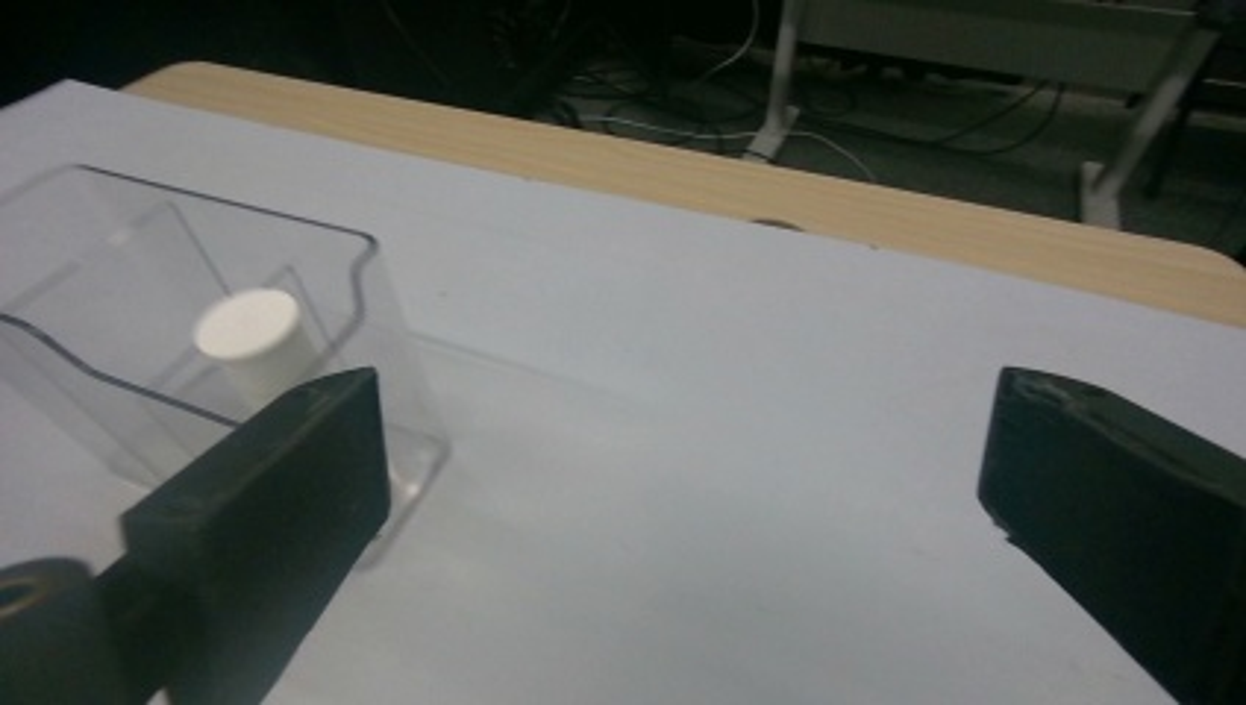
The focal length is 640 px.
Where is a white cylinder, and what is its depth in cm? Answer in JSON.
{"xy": [248, 330], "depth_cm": 17.3}
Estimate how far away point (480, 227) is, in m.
0.349
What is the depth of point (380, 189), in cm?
38.0
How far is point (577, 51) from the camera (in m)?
1.840
